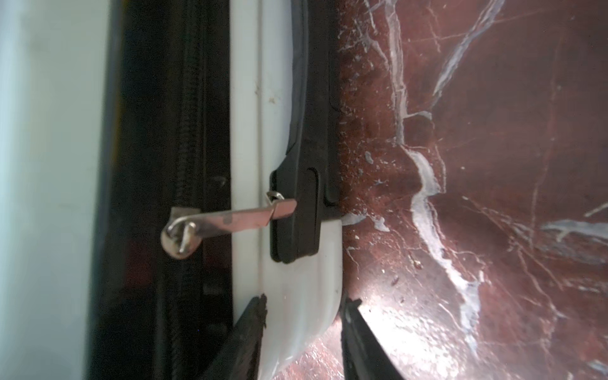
The black side handle near (x=305, y=178): nearer than 3 cm to the end effector's fingertips? Yes or no? -> no
